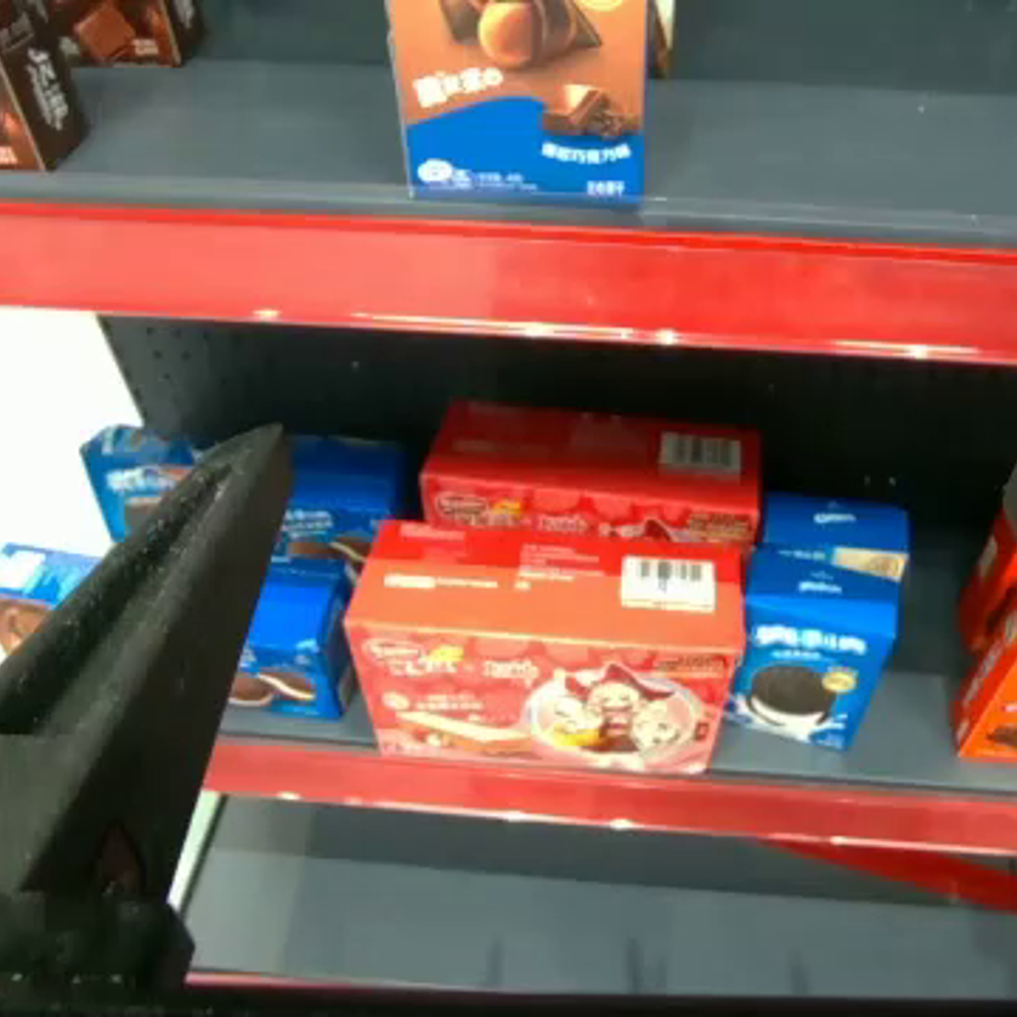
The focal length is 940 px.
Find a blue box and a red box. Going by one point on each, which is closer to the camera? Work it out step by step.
Blue box: pixel (518, 103), depth: about 31.8 cm
Red box: pixel (552, 665), depth: about 55.8 cm
Comparison: 31.8 < 55.8
Closer: blue box
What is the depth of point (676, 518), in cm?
62.2
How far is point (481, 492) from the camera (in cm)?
63.5
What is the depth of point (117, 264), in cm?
35.8
